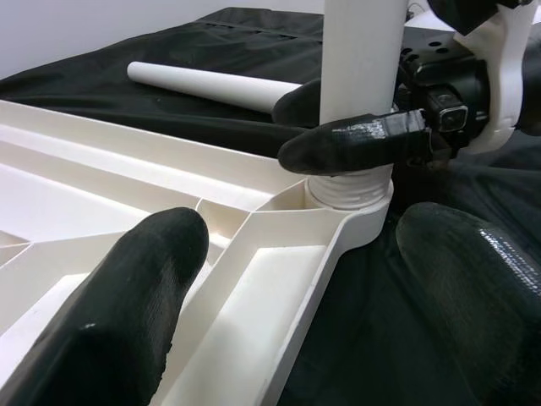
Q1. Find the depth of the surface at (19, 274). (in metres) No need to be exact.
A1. 0.16 metres

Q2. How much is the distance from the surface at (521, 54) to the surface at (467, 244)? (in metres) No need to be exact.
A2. 0.12 metres

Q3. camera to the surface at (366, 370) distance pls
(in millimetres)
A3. 161 millimetres

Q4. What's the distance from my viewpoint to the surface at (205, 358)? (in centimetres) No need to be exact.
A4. 14 centimetres

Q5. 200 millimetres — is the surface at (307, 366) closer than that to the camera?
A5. yes

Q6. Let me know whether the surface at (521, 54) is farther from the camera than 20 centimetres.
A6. no

